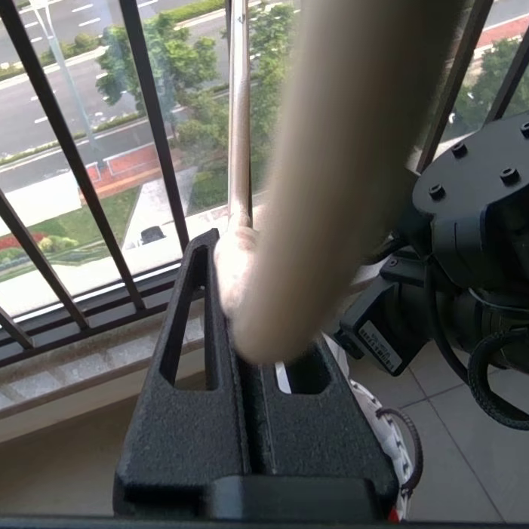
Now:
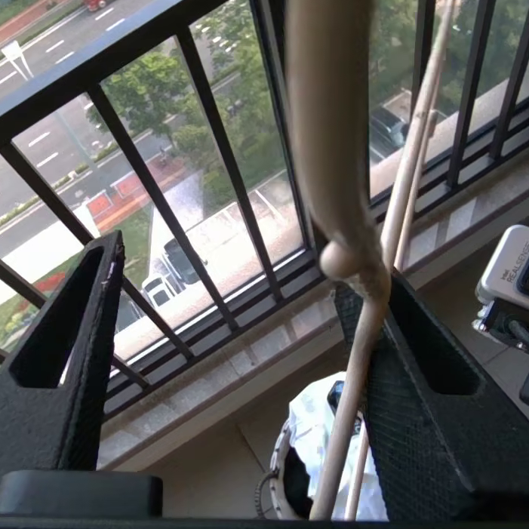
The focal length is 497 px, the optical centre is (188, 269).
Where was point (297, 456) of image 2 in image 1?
hidden
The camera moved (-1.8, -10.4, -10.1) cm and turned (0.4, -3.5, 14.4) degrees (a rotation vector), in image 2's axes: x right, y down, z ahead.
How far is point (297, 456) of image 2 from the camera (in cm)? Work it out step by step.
Match in image 1: hidden, so can't triangulate
Depth by eye ≈ 95.7 cm
